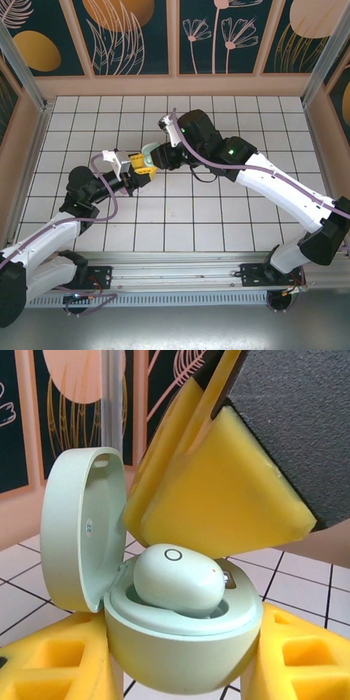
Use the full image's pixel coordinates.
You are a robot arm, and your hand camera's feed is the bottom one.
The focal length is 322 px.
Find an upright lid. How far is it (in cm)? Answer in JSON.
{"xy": [73, 530], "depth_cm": 7.5}
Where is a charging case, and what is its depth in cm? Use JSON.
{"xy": [183, 646], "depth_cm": 6.9}
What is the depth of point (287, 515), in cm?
6.9
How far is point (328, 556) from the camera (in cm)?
73.8
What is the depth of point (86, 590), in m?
0.09
